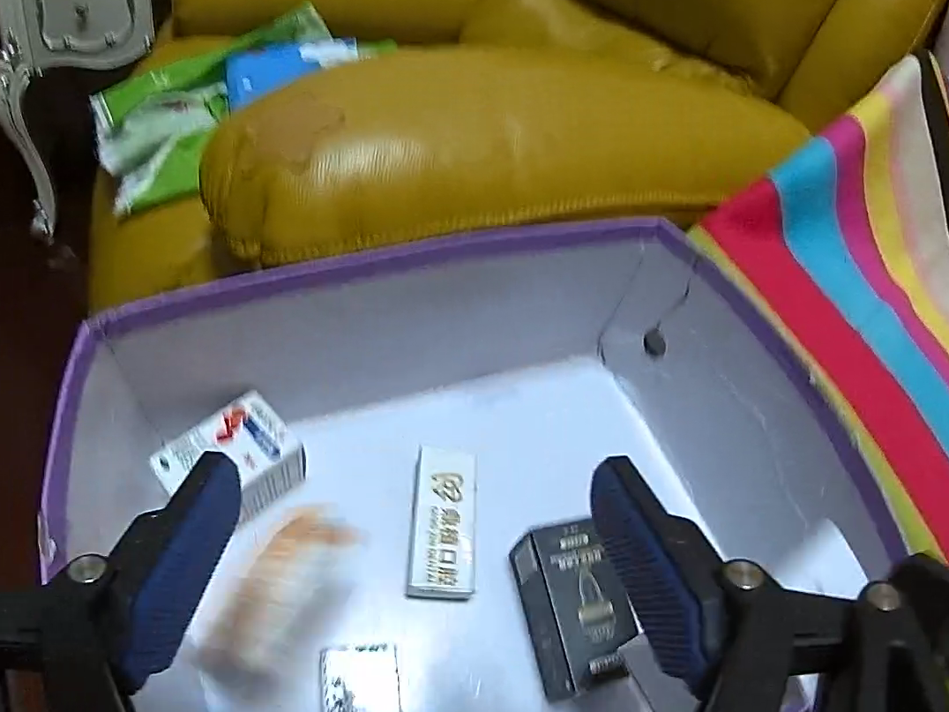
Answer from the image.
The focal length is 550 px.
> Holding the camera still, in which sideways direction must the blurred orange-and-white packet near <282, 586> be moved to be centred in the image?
Right.
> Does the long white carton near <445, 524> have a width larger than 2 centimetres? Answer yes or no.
Yes.
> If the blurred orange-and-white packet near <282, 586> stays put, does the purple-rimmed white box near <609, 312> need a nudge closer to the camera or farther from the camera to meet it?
Closer.
